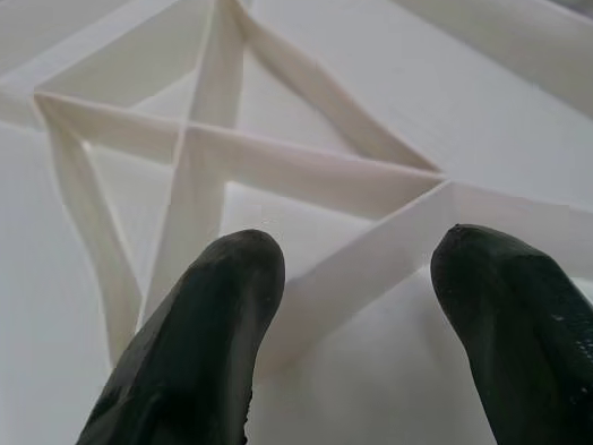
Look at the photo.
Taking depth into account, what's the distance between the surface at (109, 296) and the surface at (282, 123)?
3.3 in

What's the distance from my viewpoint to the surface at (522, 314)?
2.5 in

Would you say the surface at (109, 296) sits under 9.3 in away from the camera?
yes

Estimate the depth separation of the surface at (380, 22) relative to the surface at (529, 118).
1.6 in

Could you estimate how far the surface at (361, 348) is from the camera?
4.8 in

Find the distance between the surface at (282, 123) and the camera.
6.8 in

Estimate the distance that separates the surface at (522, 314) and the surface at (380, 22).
6.2 in

